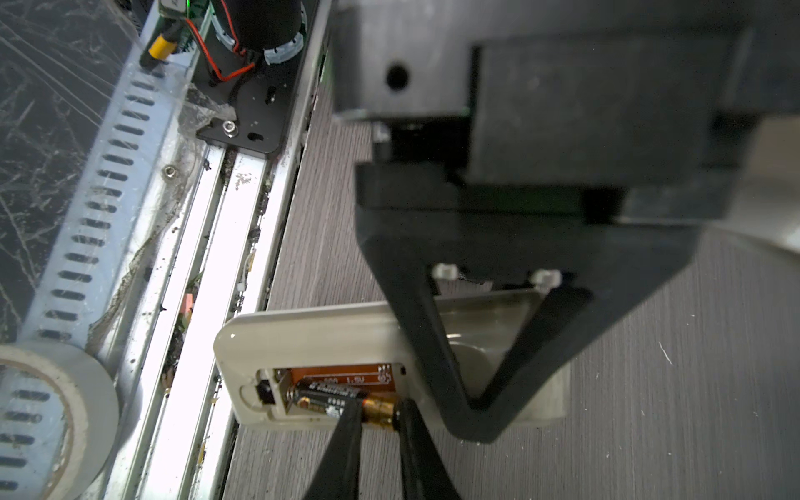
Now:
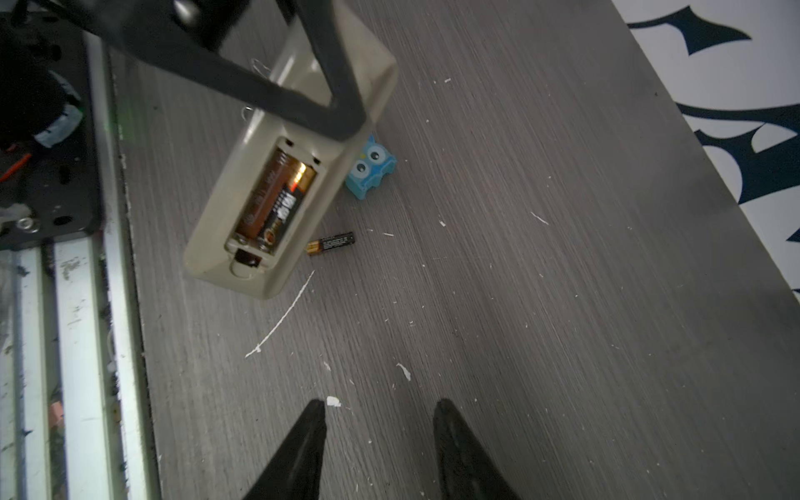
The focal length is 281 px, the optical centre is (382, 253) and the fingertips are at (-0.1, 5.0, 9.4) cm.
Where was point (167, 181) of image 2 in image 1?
[343, 140]
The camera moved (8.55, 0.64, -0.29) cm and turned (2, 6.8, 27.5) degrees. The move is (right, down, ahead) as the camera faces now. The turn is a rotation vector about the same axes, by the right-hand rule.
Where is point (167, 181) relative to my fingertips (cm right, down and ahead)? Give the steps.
Match in image 1: (343, 140)
Lens distortion: small
With the camera's turn undone = (343, 140) rotated by (-2, -6.8, -27.5) degrees = (263, 186)
Disparity in x = 263 - 167 = 96 px
Pixels from centre = 263 - 382 = -119 px
Depth = (focal length × move right - pixels from centre × move ahead) / disparity = (281 × 8.55 - (-119) × (-0.29)) / 96 = (2402.55 - 34.51) / 96 = 2368.04 / 96 = 24.7 cm
Right of the camera ≈ -18.9 cm
Down from the camera ≈ -5.9 cm
Offset = (right, down, depth) - fingertips = (-18.9, -5.9, 24.7) - (-0.1, 5.0, 9.4) = (-18.8, -10.9, 15.3) cm
Between the fingers? no
